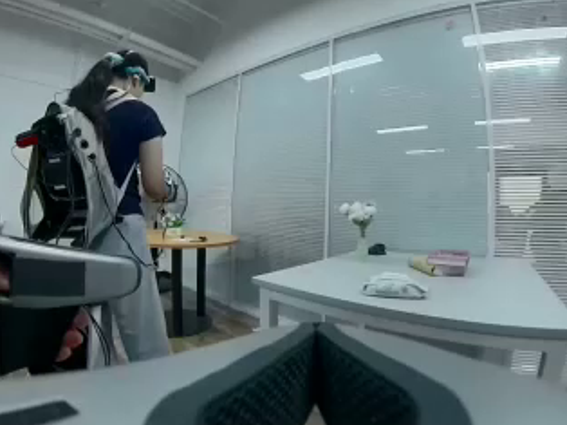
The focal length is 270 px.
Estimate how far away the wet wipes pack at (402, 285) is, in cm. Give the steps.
Real span ≈ 18.1 cm
Edges: (368, 282), (427, 288)
Span in the image = √((427 − 368)² + (288 − 282)²) = 59 px
Distance = focal length × real span / span in the image = 270 × 18.1 / 59 = 82.8 cm
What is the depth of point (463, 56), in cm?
153.6
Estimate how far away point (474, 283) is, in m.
0.92
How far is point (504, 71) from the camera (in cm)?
139.0
